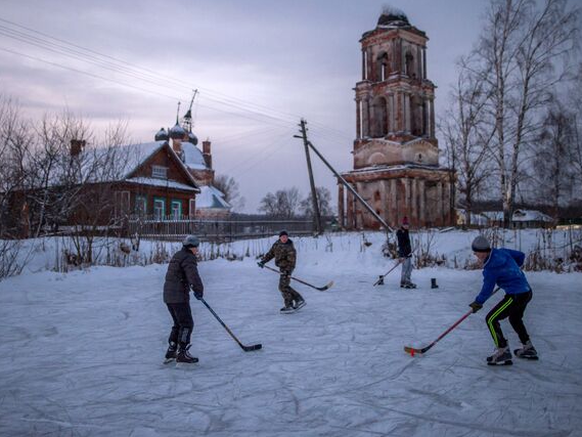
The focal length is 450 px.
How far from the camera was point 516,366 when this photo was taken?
5.24 metres

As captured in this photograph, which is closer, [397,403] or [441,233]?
[397,403]

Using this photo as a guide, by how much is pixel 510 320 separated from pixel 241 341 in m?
3.44

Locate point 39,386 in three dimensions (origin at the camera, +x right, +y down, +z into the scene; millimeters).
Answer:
(-2570, 1715, 4379)

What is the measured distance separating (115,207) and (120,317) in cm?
939

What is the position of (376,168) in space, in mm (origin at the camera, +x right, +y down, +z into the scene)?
(5941, -3495, 31716)

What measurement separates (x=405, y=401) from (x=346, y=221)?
93.7ft

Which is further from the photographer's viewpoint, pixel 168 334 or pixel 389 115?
pixel 389 115

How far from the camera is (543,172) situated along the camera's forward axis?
23.3 m

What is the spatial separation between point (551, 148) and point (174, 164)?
73.3ft

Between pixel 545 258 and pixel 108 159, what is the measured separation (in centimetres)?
1511

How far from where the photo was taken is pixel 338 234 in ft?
71.4

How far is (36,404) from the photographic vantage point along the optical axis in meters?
3.92

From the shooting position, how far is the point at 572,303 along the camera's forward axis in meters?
9.49

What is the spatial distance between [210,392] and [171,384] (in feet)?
1.62

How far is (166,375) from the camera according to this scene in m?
4.81

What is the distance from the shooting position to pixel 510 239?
1630 centimetres

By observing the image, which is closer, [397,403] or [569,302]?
[397,403]

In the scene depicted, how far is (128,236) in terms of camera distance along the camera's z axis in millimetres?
19092

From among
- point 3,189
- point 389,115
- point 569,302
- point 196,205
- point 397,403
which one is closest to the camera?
point 397,403

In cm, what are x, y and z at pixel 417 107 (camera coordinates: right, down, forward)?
(940, -825, 3416)

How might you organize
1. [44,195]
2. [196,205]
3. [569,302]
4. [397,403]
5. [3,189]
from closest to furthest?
[397,403], [569,302], [3,189], [44,195], [196,205]

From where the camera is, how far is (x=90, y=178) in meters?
16.1
